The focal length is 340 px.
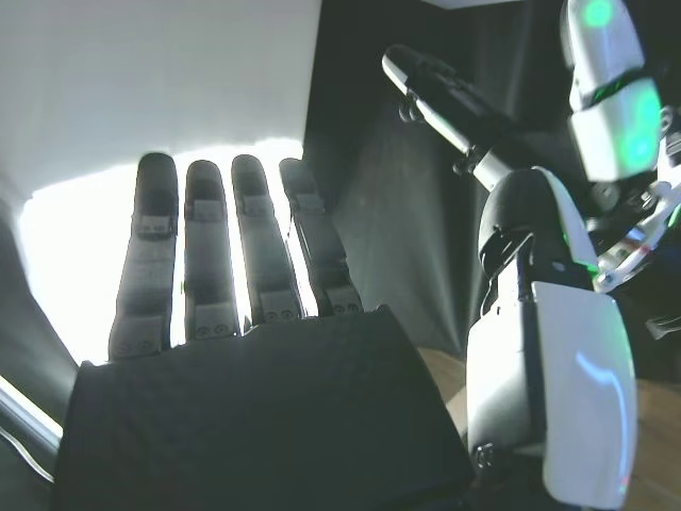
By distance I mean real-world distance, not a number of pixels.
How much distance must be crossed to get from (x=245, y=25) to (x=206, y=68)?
0.369 ft

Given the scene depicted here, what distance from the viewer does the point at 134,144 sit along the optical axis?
1.875 ft

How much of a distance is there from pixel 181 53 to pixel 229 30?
0.340ft

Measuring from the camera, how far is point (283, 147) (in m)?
0.796

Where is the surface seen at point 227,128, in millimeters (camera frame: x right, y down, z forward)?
(-233, -296, 679)

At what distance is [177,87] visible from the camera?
22.76 inches

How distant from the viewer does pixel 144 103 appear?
1.815ft

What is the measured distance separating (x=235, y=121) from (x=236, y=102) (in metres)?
0.037

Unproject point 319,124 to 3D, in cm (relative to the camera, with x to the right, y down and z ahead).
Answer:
(-5.6, -37.5, 84.2)

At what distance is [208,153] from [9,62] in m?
0.314

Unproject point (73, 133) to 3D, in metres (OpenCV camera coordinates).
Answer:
(-0.417, -0.219, 0.503)

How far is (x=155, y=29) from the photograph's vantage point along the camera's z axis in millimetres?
515

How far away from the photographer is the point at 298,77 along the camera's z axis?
746 mm

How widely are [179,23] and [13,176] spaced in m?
0.352

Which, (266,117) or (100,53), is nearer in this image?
(100,53)

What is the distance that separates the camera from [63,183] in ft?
1.728

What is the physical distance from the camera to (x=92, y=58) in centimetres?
47.5

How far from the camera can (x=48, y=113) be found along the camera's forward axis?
18.49 inches

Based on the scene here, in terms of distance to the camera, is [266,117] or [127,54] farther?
[266,117]

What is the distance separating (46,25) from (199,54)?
0.221 meters

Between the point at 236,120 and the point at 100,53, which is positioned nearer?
the point at 100,53
